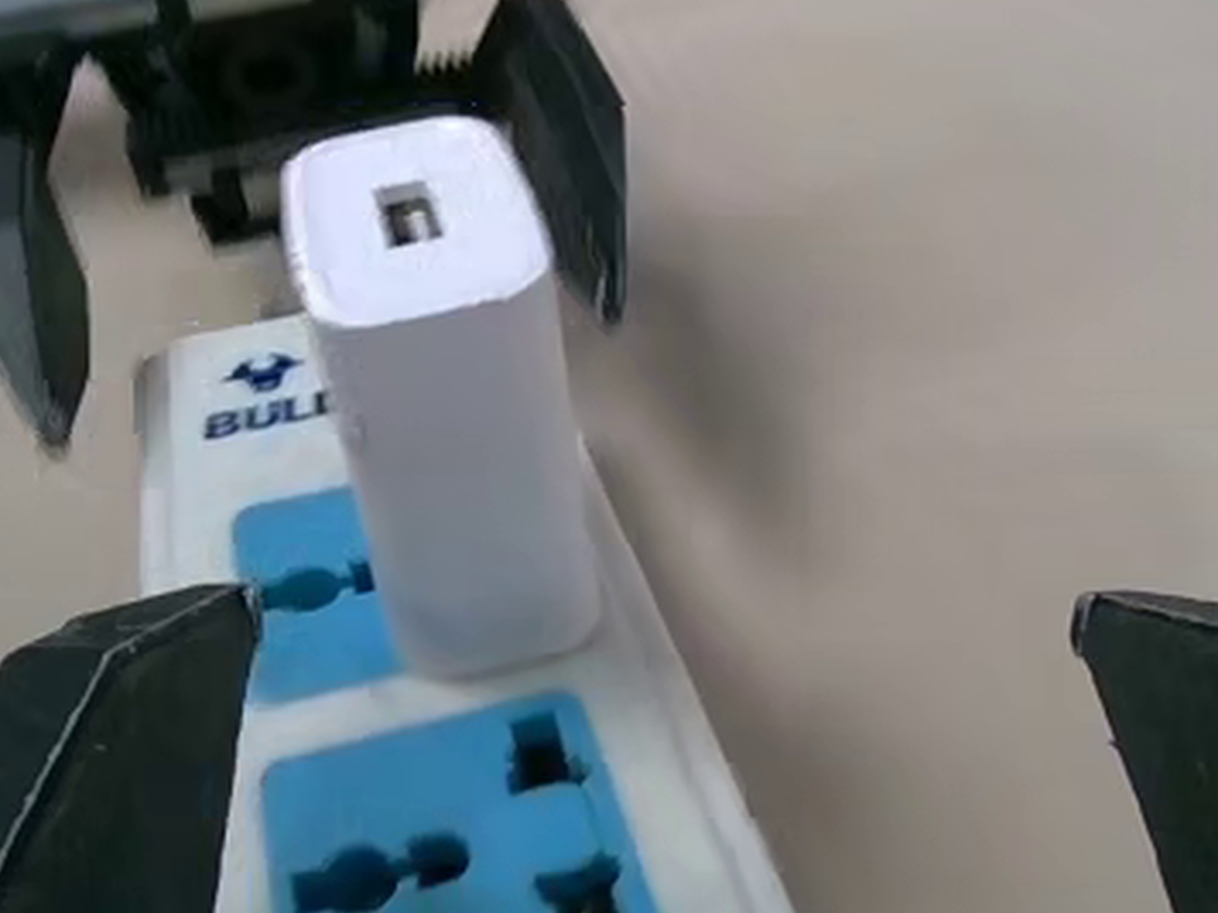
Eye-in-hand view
the charger at (446, 422) width estimate: 2.3cm
the charger at (446, 422) measured length: 6.1cm
estimated depth of the blue sockets at (453, 859): 13.6cm
